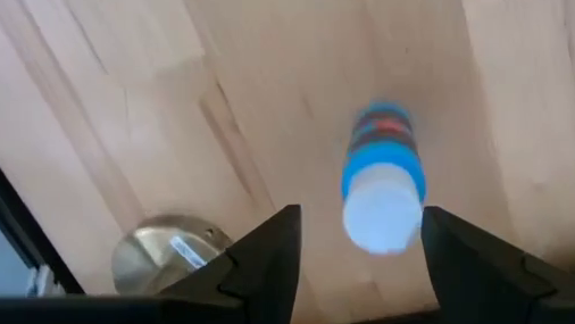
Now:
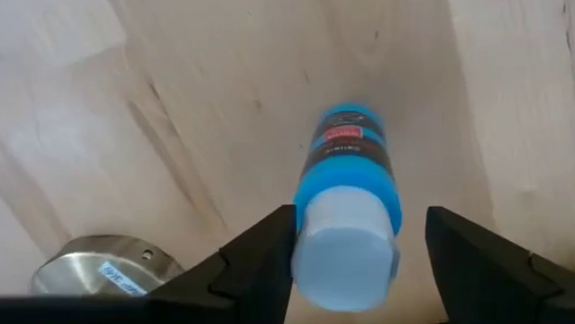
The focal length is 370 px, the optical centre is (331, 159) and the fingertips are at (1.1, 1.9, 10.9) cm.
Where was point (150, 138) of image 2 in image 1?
[216, 134]
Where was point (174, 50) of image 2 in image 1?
[241, 61]
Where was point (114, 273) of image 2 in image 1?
[182, 246]
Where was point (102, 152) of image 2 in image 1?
[177, 147]
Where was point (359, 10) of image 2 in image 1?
[392, 28]
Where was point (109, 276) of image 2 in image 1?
[178, 249]
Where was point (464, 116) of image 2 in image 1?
[481, 116]
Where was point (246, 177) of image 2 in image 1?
[294, 166]
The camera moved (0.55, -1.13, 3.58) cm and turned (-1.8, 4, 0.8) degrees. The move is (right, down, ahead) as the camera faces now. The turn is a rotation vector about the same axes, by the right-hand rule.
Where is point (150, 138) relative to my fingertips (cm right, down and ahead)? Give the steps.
Same point in image 1: (216, 134)
Lens distortion: small
Without the rotation = (216, 134) rotated by (1.8, -4, -0.8) degrees = (186, 123)
Parallax in x = 186 - 150 = 36 px
Pixels from centre = 186 - 331 = -145 px
Depth = (focal length * move right - pixels from centre * move ahead) / parallax = (370 * 0.55 - (-145) * 3.58) / 36 = (203.5 - (-519.1)) / 36 = 722.6 / 36 = 20.1 cm
Right of the camera = (x - centre x) * depth / focal length = (150 - 331) * 20.1 / 370 = -9.8 cm
Down from the camera = (y - centre y) * depth / focal length = (138 - 159) * 20.1 / 370 = -1.1 cm
From the fingertips = (right, down, depth) - fingertips = (-9.8, -1.1, 20.1) - (1.1, 1.9, 10.9) = (-10.9, -3.0, 9.2) cm
Is that point where the fingertips would close? no
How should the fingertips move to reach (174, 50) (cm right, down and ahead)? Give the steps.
Same point in image 1: (241, 61)
Lens distortion: small
Without the rotation = (241, 61) rotated by (1.8, -4, -0.8) degrees = (211, 48)
Parallax in x = 211 - 174 = 37 px
Pixels from centre = 211 - 331 = -120 px
Depth = (focal length * move right - pixels from centre * move ahead) / parallax = (370 * 0.55 - (-120) * 3.58) / 37 = (203.5 - (-429.6)) / 37 = 633.1 / 37 = 17.1 cm
Right of the camera = (x - centre x) * depth / focal length = (174 - 331) * 17.1 / 370 = -7.3 cm
Down from the camera = (y - centre y) * depth / focal length = (50 - 159) * 17.1 / 370 = -5.0 cm
From the fingertips = (right, down, depth) - fingertips = (-7.3, -5.0, 17.1) - (1.1, 1.9, 10.9) = (-8.4, -6.9, 6.2) cm
Is that point where the fingertips would close? no
